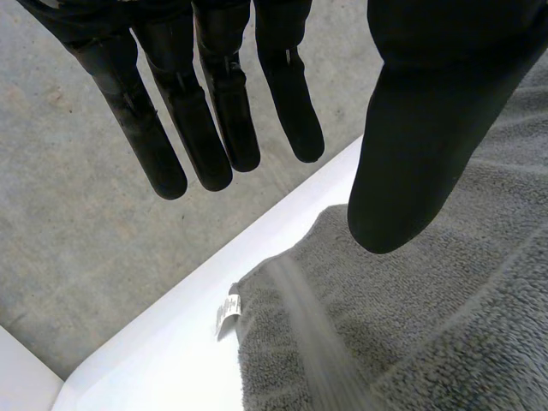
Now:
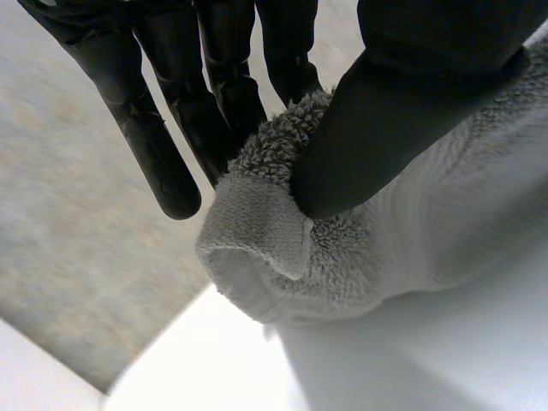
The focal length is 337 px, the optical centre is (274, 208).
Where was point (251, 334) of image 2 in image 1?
[203, 335]
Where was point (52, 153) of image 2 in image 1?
[37, 138]
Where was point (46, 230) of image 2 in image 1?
[23, 213]
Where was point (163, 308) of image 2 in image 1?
[131, 301]
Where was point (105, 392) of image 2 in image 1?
[65, 380]
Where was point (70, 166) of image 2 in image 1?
[53, 152]
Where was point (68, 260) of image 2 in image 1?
[41, 244]
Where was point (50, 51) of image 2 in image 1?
[45, 39]
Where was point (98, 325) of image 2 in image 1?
[64, 311]
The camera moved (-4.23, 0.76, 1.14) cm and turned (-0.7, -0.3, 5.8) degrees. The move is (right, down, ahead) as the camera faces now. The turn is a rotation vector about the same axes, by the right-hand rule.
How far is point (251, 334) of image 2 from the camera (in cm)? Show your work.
In image 1: (203, 335)
Lens distortion: small
With the camera's turn undone = (203, 335) rotated by (0.7, 0.3, -5.8) degrees = (218, 337)
Disparity in x = 218 - 251 = -33 px
Pixels from centre = 218 - 274 = -56 px
Depth = (focal length * move right - pixels from centre * move ahead) / disparity = (337 * (-4.23) - (-56) * 1.14) / (-33) = (-1425.51 - (-63.84)) / (-33) = -1361.67 / (-33) = 41.3 cm
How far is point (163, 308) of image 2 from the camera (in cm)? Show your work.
In image 1: (131, 301)
Lens distortion: small
With the camera's turn undone = (131, 301) rotated by (0.7, 0.3, -5.8) degrees = (143, 310)
Disparity in x = 143 - 163 = -20 px
Pixels from centre = 143 - 274 = -131 px
Depth = (focal length * move right - pixels from centre * move ahead) / disparity = (337 * (-4.23) - (-131) * 1.14) / (-20) = (-1425.51 - (-149.34)) / (-20) = -1276.17 / (-20) = 63.8 cm
